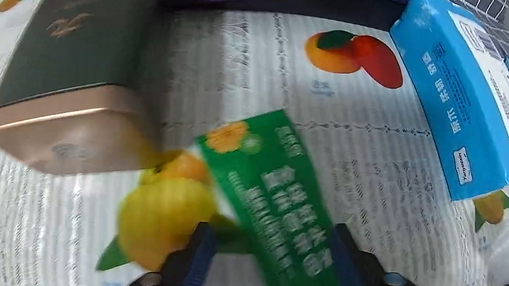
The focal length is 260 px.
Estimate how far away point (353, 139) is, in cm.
15.6
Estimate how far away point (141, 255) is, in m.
0.113
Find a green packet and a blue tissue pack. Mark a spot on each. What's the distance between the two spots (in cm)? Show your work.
Green packet: pixel (258, 161), depth ≈ 13.9 cm
Blue tissue pack: pixel (474, 109), depth ≈ 12.5 cm
Offset across the image ≈ 13.7 cm
Depth offset = 13.9 - 12.5 = 1.4 cm
Total distance = √(offset across the image² + depth offset²) = √(13.7² + 1.4²) = 13.8 cm
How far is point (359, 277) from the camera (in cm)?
7.9
